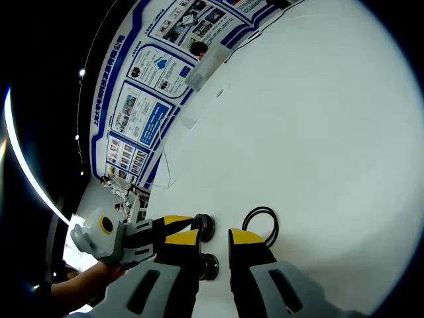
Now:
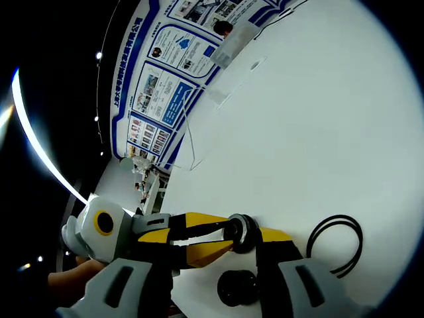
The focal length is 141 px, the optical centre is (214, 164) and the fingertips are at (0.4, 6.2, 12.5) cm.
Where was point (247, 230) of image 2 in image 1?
[205, 223]
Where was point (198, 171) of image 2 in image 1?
[174, 189]
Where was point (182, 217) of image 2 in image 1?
[161, 219]
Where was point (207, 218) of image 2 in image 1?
[178, 218]
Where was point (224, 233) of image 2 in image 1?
[192, 228]
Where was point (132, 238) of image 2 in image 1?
[125, 239]
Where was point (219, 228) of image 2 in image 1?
[188, 224]
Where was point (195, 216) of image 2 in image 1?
[170, 218]
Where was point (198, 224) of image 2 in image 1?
[172, 222]
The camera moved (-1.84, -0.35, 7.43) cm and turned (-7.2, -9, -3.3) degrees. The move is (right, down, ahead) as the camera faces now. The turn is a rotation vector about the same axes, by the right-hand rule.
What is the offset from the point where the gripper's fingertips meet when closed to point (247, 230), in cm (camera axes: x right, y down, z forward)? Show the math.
Same point in image 1: (205, 223)
Lens distortion: small
Without the rotation = (205, 223) rotated by (7.2, 9, 3.3) degrees = (224, 203)
Parallax in y = 203 - 230 = -27 px
Pixels from centre = 203 - 164 = 39 px
Depth = (focal length * move down - pixels from centre * move ahead) / parallax = (141 * (-0.35) - 39 * 7.43) / (-27) = (-49.35 - 289.77) / (-27) = -339.12 / (-27) = 12.6 cm
Right of the camera ≈ 3.3 cm
Down from the camera ≈ 6.5 cm
Offset = (right, down, depth) - fingertips = (3.3, 6.5, 12.6) - (0.4, 6.2, 12.5) = (2.9, 0.3, 0.1) cm
Between the fingers? maybe
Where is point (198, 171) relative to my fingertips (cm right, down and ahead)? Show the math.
Same point in image 1: (174, 189)
Lens distortion: small
Without the rotation = (174, 189) rotated by (7.2, 9, 3.3) degrees = (197, 169)
Parallax in y = 169 - 171 = -2 px, too small to triangulate
Estimated depth ≈ 38.1 cm
Right of the camera ≈ -4.5 cm
Down from the camera ≈ 2.1 cm
Offset = (right, down, depth) - fingertips = (-4.5, 2.1, 38.1) - (0.4, 6.2, 12.5) = (-4.9, -4.1, 25.6) cm
Between the fingers? no
